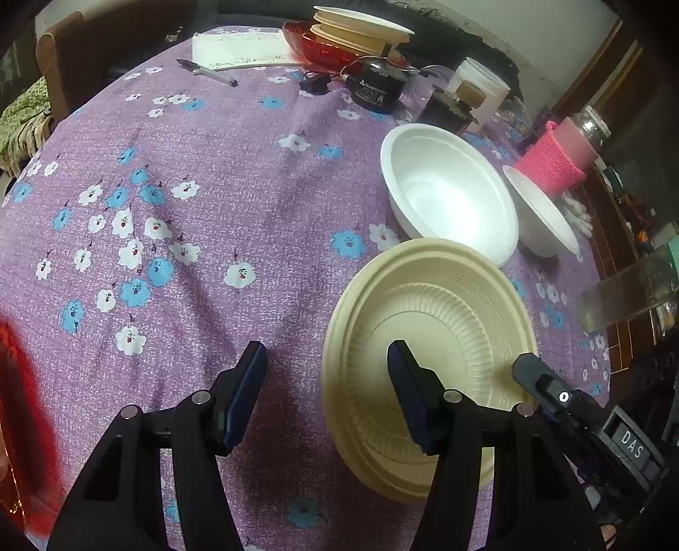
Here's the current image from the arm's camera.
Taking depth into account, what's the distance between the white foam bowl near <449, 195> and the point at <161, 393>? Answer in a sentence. Going straight from the white foam bowl near <449, 195> to the point at <161, 393> covers 0.263 metres.
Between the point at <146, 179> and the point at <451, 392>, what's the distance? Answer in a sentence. Between the point at <146, 179> and the point at <451, 392>, the distance is 0.227 metres.
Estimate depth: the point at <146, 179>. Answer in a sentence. The point at <146, 179> sits 0.155 metres from the camera.
